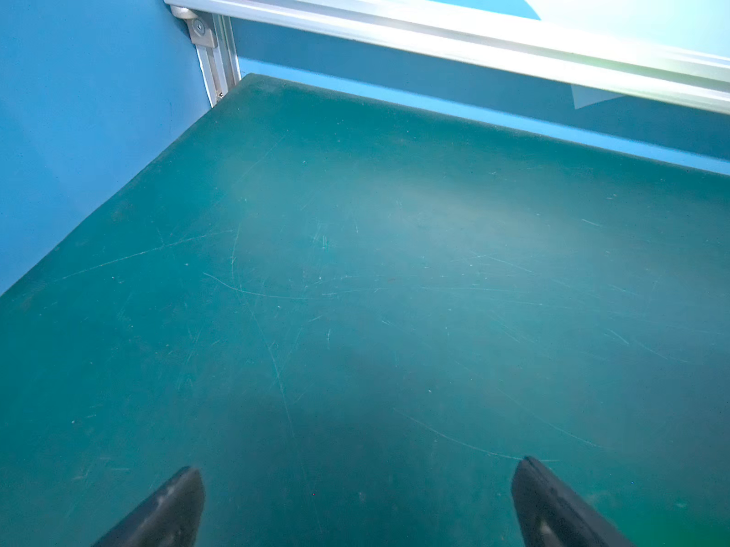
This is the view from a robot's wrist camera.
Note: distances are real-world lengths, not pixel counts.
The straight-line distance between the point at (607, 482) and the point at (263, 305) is 8.1 inches.
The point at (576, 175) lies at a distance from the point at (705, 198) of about 4.9 inches.
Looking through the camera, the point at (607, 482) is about 6.1 inches away.
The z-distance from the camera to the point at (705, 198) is 12.4 inches.
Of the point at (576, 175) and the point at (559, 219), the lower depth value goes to the point at (559, 219).
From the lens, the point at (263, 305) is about 7.5 inches away.
